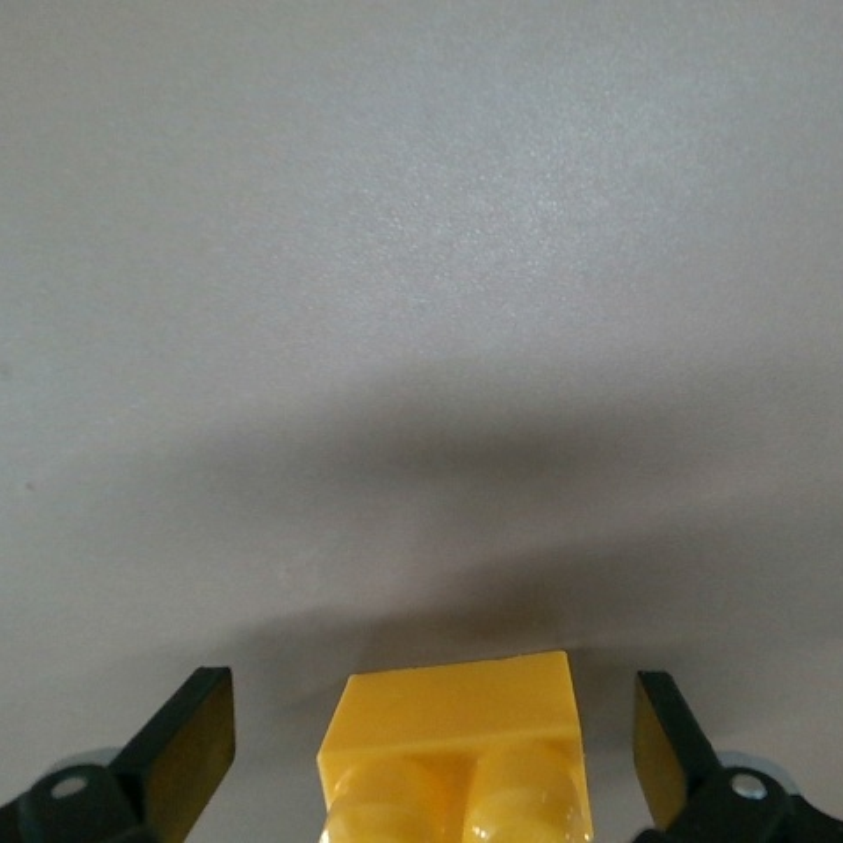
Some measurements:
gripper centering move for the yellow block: Right: 0.2 in, down: 0.5 in
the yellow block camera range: 6.2 in
